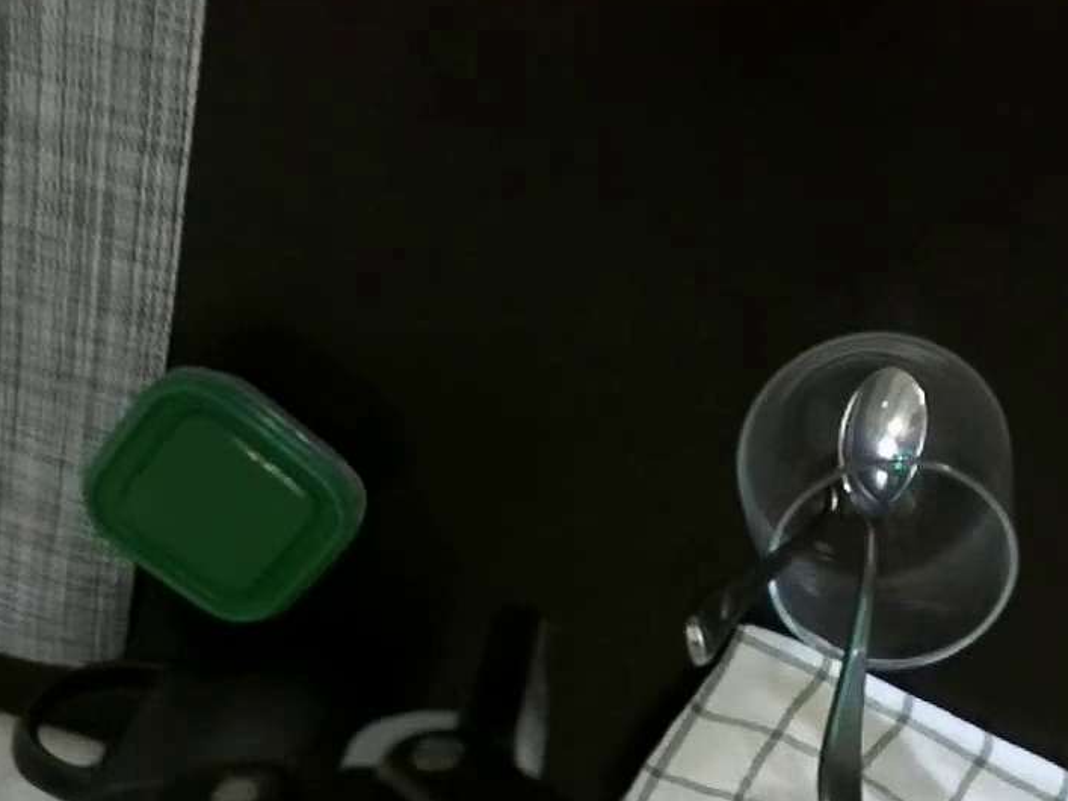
**Question:** To slide the green container near <221, 496> toward the centre of the photo, which side of it should you push on, left or right?
[A] right
[B] left
**Answer:** B

**Question:** If the green container near <221, 496> were knocked straight sideways toward the farther of the photo's left and right edges, which edge would it head for, left or right?
[A] left
[B] right
**Answer:** B

